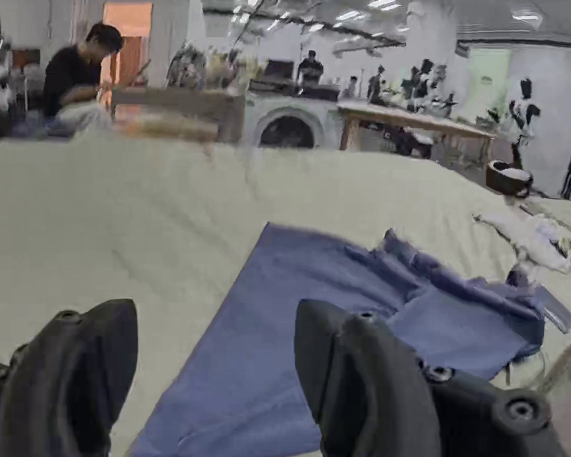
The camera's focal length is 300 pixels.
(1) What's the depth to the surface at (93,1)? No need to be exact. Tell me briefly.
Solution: Close to 4.0 m.
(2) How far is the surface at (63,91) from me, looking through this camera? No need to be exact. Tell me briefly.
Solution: Depth: 1.3 m.
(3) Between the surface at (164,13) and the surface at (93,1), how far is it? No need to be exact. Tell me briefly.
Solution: Roughly 1.7 m.
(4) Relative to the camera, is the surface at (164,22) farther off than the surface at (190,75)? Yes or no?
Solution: Yes
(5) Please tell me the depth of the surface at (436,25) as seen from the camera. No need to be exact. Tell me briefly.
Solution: Maybe 5.3 m.
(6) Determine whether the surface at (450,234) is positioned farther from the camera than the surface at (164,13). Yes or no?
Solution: No
